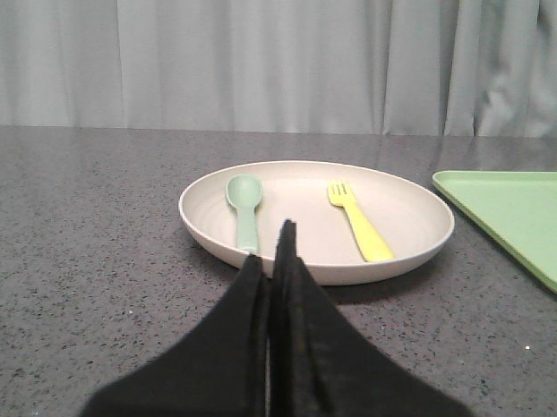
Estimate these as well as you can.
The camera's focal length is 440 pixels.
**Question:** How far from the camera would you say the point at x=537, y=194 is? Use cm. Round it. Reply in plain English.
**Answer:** The estimated depth of the point at x=537, y=194 from the camera is 49 cm.

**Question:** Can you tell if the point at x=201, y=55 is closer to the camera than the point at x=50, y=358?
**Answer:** no

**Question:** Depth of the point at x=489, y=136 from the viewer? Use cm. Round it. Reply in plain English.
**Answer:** Looking through the camera, the point at x=489, y=136 is about 78 cm away.

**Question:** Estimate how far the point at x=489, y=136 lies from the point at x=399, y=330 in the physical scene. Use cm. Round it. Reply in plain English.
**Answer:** Going straight from the point at x=399, y=330 to the point at x=489, y=136 covers 62 cm.

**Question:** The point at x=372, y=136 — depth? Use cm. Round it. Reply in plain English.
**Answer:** The range from the camera to the point at x=372, y=136 is 75 cm.

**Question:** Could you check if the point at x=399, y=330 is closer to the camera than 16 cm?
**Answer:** no

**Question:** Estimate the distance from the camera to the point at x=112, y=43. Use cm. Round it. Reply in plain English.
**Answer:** Relative to the camera, the point at x=112, y=43 sits at a depth of 69 cm.

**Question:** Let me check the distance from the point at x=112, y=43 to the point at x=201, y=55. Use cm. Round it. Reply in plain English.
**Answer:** From the point at x=112, y=43 to the point at x=201, y=55 it is 14 cm.

